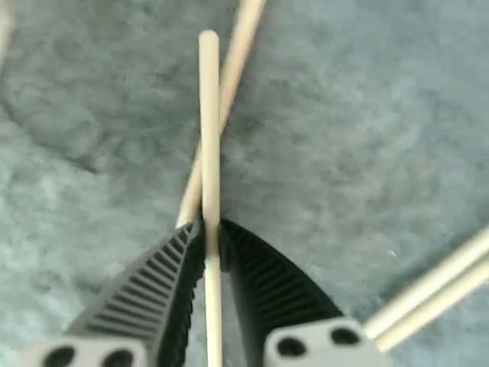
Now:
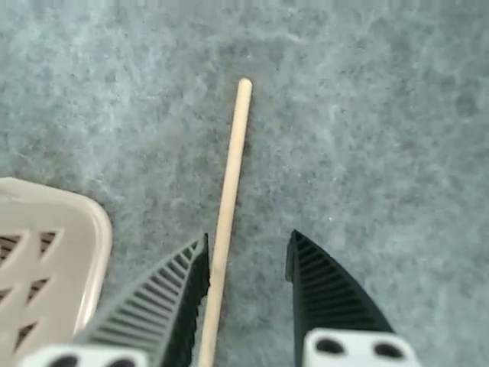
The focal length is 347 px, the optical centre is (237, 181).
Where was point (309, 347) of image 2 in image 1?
on the gripper
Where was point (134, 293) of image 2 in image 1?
on the gripper
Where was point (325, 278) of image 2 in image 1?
on the gripper
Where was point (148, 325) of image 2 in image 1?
on the gripper
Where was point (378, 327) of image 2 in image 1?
on the gripper
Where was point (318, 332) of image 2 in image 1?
on the gripper
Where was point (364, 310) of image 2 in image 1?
on the gripper
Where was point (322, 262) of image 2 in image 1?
on the gripper
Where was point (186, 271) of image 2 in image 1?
on the gripper
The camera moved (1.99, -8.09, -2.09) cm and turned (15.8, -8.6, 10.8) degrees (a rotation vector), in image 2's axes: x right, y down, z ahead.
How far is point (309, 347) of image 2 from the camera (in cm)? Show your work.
In image 1: it moves with the camera, so can't triangulate
Depth ≈ 7.2 cm
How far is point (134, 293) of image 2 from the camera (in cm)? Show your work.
In image 1: it moves with the camera, so can't triangulate
Depth ≈ 9.4 cm
